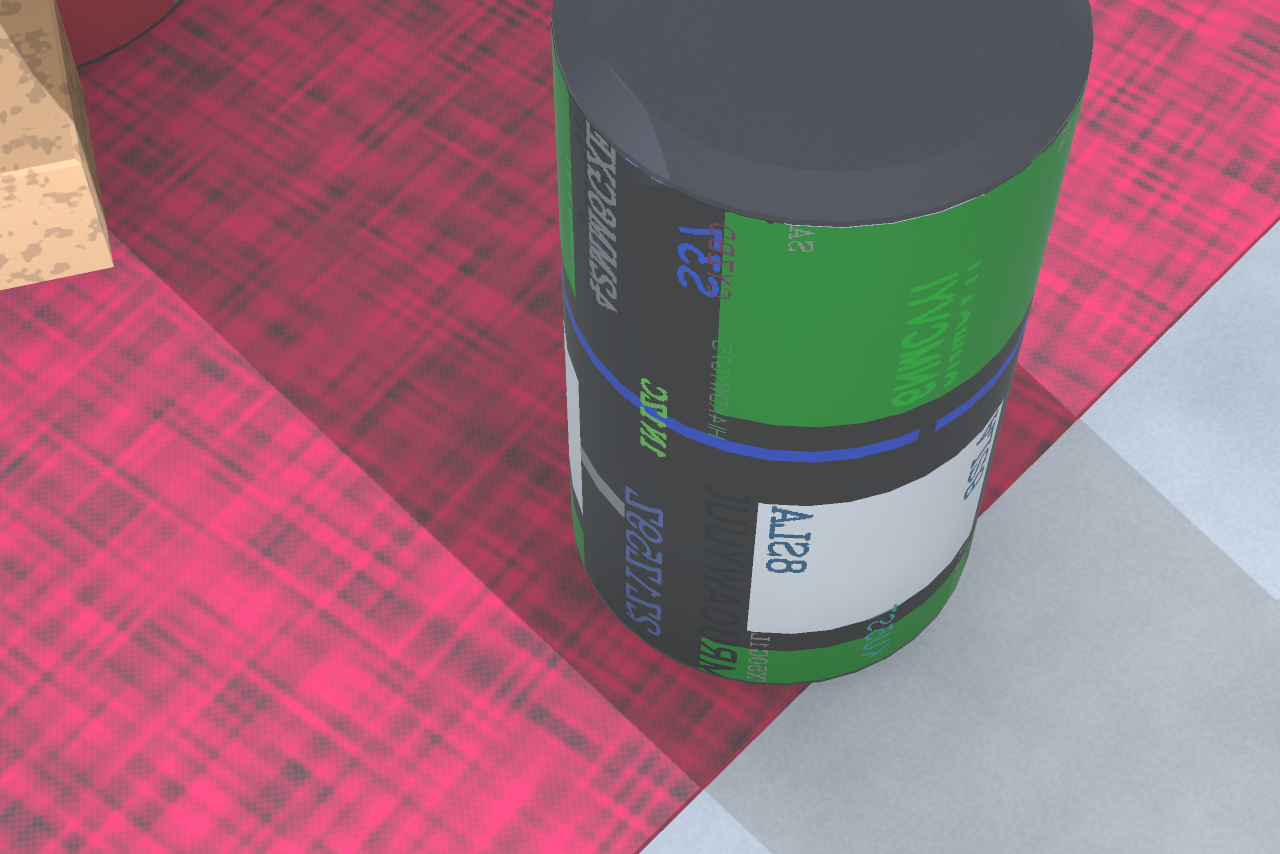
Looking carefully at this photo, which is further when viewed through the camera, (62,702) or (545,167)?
(545,167)

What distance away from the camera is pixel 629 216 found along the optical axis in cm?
26.2

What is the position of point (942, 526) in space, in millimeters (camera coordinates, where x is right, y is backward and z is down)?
(44, -319, 15)

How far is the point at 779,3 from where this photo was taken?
26.1 centimetres

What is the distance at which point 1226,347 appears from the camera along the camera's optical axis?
38.4cm

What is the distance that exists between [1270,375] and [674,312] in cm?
15.3

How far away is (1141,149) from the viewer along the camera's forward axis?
0.411m

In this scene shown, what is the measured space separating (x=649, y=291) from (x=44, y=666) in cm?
13.6

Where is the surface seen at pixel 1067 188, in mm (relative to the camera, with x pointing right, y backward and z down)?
(80, -405, -44)

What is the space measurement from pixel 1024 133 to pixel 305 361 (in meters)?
0.167

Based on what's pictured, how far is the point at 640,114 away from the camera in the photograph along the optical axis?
0.827 feet

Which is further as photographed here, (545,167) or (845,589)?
(545,167)

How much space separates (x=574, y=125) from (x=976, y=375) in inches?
2.55

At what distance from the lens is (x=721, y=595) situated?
0.321 metres

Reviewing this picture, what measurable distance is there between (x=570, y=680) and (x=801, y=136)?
126mm

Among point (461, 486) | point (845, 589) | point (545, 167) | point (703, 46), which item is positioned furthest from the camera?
point (545, 167)

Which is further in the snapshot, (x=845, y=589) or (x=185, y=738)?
(x=185, y=738)

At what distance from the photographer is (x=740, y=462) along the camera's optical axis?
29.1 centimetres

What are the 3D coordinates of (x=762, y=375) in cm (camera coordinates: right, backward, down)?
(1.5, -27.4, -0.6)

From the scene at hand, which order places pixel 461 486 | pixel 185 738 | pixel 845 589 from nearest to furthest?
1. pixel 845 589
2. pixel 185 738
3. pixel 461 486

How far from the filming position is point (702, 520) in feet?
1.005

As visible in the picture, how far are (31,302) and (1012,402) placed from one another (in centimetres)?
17.5

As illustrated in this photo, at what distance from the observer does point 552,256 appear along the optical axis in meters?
0.396
